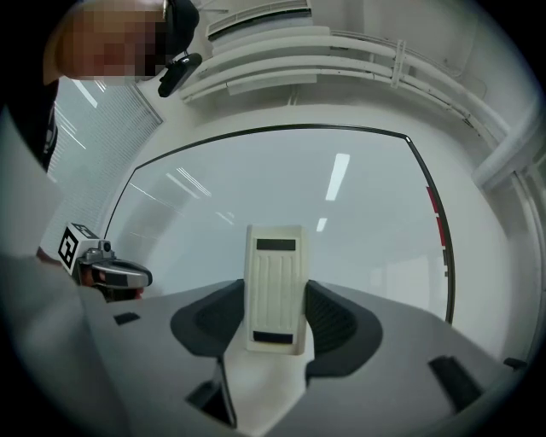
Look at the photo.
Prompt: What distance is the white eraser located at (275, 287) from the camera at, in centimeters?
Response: Depth: 9.0 centimeters.

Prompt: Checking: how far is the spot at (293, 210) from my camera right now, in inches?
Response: About 7.9 inches from the camera.

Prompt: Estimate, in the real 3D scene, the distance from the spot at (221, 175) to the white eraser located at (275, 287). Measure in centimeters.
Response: Roughly 26.3 centimeters.

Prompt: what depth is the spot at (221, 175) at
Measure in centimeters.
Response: Maybe 27.2 centimeters.

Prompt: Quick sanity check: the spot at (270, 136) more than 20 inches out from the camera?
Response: no

